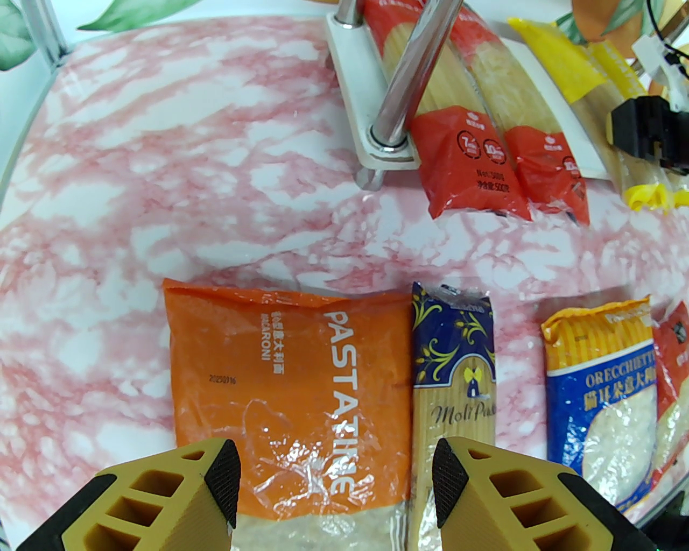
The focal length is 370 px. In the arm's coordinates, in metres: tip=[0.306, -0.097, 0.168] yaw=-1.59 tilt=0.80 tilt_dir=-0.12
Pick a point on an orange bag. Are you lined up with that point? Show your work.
Orange bag: at (290, 388)
Going straight down, the gripper lands at: (295, 418)
Error right in the image ≈ -0.003 m
Error up in the image ≈ 0.019 m
Image right, in the arm's axes = (cos(yaw), sin(yaw)) = (cos(-1.59), sin(-1.59)) = (-0.019, -1.000)
Image up, in the arm's axes = (-sin(yaw), cos(yaw)) = (1.000, -0.019)
Move = error right × image right + error up × image up = -0.003 × (-0.019, -1.000) + 0.019 × (1.000, -0.019) = (0.019, 0.003) m
Goal = tip + move = (0.306, -0.097) + (0.019, 0.003) = (0.325, -0.094) m
Length of the move = √(0.019² + 0.003²) = 0.019 m
Lined up (within 0.02 m)? 0.019 < 0.02, so yes
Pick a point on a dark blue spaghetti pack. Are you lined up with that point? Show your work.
Dark blue spaghetti pack: at (452, 376)
Going straight down, the gripper lands at: (295, 418)
Error right in the image ≈ 0.105 m
Error up in the image ≈ 0.023 m
Image right, in the arm's axes = (cos(yaw), sin(yaw)) = (cos(-1.59), sin(-1.59)) = (-0.019, -1.000)
Image up, in the arm's axes = (-sin(yaw), cos(yaw)) = (1.000, -0.019)
Move = error right × image right + error up × image up = 0.105 × (-0.019, -1.000) + 0.023 × (1.000, -0.019) = (0.021, -0.105) m
Goal = tip + move = (0.306, -0.097) + (0.021, -0.105) = (0.327, -0.202) m
Length of the move = √(0.021² + (-0.105)²) = 0.107 m
Lined up (within 0.02 m)? 0.107 ≥ 0.02, so no
